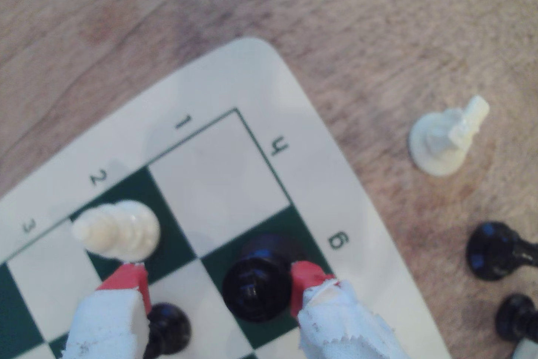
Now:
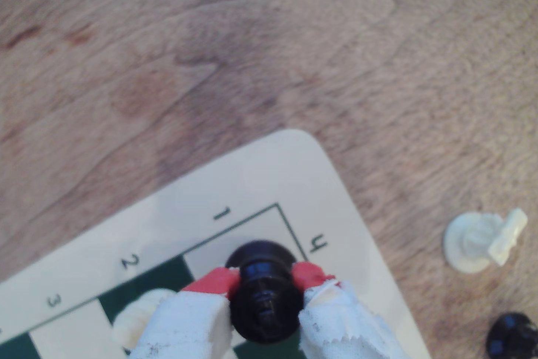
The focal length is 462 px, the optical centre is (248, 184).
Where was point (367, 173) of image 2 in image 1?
[324, 75]
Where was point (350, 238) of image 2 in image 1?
[310, 139]
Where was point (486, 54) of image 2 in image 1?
out of view
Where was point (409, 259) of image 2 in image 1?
[374, 161]
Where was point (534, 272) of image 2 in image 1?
[511, 178]
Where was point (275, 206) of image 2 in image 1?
[235, 111]
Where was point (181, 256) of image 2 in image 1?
[146, 167]
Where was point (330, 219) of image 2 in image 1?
[289, 121]
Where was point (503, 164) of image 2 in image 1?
[467, 68]
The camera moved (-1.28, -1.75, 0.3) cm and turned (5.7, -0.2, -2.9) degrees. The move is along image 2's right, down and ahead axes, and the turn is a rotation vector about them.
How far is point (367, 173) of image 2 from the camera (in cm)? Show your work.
Same point in image 1: (324, 75)
Lens distortion: too large to triangulate
Depth by eye ≈ 16.0 cm
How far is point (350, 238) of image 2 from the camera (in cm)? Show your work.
Same point in image 1: (310, 139)
Lens distortion: small
Without the rotation = (310, 139) rotated by (-5.7, 0.2, 2.9) degrees = (312, 188)
Disparity in y = 188 - 238 = -50 px
Pixels from centre = 188 - 184 = 4 px
Depth = (focal length × move down - pixels from centre × move ahead) / disparity = (462 × (-1.75) - 4 × 0.3) / (-50) = (-808.5 - 1.2) / (-50) = -809.7 / (-50) = 16.2 cm
